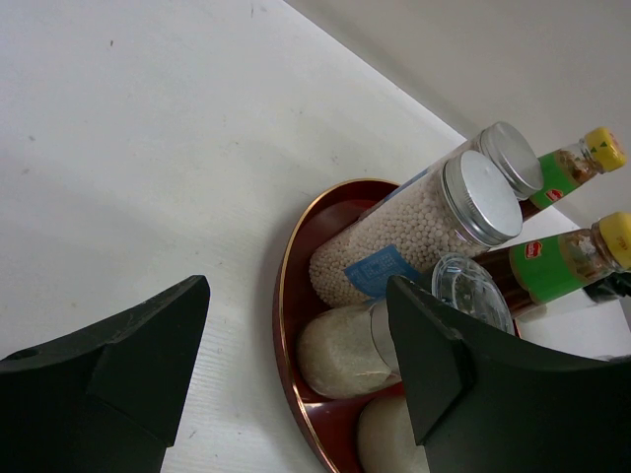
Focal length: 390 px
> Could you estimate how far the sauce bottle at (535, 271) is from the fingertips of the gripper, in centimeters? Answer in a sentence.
I estimate 16.6 cm.
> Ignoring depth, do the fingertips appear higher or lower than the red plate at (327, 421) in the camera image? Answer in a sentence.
In the camera image, the fingertips appear higher than the red plate at (327, 421).
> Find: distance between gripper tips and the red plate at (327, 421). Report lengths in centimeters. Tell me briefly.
About 16.1 cm from the red plate at (327, 421).
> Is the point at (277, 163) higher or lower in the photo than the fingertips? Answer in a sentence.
In the photo, the point at (277, 163) appears higher than the fingertips.
